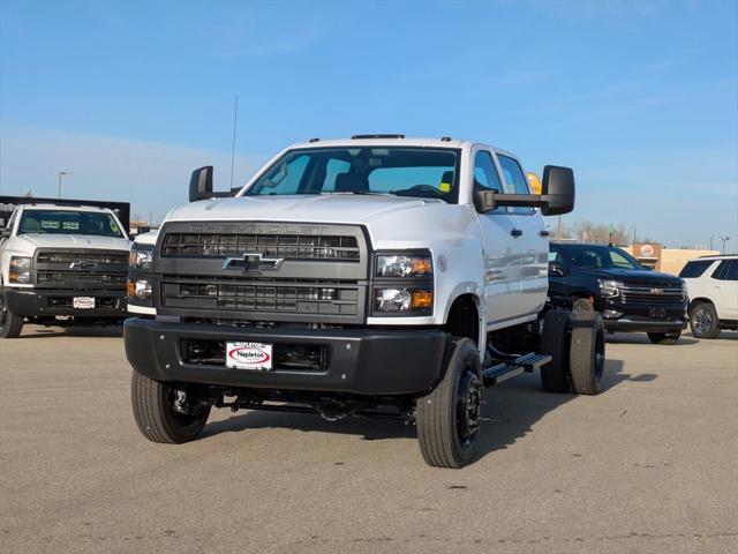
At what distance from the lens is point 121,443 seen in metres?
6.62

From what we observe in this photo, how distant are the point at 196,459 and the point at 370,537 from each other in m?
1.98

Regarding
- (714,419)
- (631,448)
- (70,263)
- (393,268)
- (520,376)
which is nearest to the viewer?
(393,268)

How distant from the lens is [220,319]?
5.77 meters

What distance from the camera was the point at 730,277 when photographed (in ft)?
65.0

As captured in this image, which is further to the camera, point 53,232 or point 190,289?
point 53,232

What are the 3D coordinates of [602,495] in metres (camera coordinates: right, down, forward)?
(1.31, 1.23, 5.44)

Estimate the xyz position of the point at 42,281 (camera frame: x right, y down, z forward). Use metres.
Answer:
(-4.59, 0.06, 13.58)

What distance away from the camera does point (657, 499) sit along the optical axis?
5395 millimetres

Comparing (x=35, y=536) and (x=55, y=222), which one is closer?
(x=35, y=536)

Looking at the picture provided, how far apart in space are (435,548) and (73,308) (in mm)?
10212

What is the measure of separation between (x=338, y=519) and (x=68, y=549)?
1.30 meters

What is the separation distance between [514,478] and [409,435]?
4.80ft

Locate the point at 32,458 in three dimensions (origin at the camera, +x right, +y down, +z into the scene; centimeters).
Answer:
(-211, 114, 608)

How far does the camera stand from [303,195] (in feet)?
22.2

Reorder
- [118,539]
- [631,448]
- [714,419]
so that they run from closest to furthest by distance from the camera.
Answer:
[118,539], [631,448], [714,419]

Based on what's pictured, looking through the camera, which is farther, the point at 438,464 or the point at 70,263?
the point at 70,263

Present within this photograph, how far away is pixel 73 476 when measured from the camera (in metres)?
5.64

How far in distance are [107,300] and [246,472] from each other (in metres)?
8.53

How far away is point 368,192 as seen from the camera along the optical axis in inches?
277

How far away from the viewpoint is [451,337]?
19.9 feet

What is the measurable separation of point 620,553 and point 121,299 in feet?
34.7

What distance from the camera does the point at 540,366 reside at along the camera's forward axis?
348 inches
